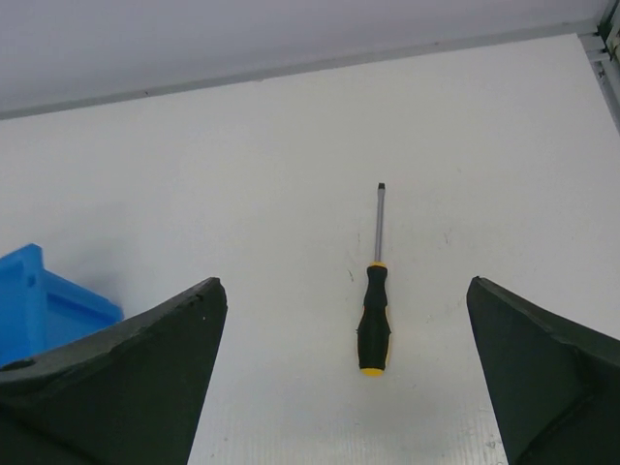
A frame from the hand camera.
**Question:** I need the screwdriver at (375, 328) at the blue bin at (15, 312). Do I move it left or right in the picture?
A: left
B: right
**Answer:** A

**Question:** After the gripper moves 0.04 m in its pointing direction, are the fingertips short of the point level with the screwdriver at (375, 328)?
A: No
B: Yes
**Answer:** B

